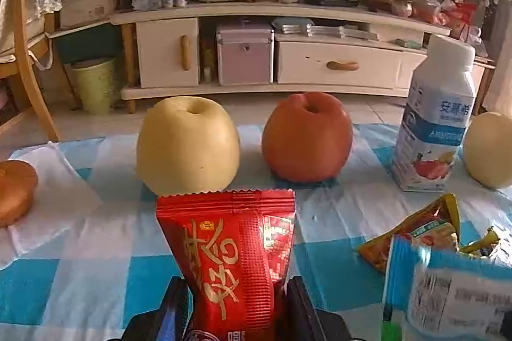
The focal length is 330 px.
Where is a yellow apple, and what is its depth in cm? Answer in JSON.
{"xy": [188, 145], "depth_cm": 21.1}
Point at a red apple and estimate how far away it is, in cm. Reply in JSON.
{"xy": [307, 136], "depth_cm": 23.7}
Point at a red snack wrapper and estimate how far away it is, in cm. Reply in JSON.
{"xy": [233, 278], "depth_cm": 10.3}
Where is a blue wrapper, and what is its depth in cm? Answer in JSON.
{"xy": [477, 299], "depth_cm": 9.5}
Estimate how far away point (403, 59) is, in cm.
119.8
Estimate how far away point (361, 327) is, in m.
0.173
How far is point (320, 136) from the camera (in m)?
0.237
